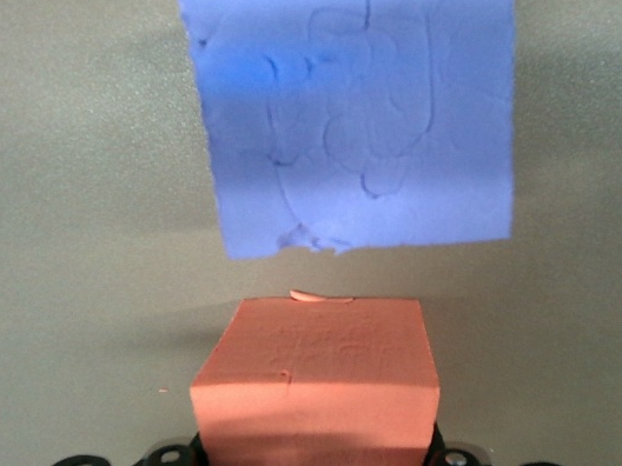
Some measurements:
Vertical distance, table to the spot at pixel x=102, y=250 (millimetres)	0
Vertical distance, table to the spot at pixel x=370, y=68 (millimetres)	58
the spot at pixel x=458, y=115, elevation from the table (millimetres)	58
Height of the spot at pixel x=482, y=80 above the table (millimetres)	58
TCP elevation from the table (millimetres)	16
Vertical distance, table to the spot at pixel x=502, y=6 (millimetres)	58
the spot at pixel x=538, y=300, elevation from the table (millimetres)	0
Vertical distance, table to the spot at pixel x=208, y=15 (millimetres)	60
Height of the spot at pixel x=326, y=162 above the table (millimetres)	59
